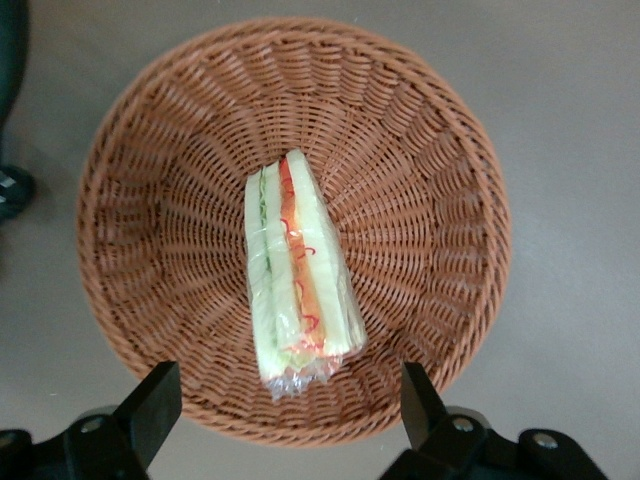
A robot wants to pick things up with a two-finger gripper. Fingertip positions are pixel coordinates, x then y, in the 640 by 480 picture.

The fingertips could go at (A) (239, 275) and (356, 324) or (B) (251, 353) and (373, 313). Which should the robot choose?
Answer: B

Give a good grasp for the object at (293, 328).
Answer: [[239, 314], [359, 283]]

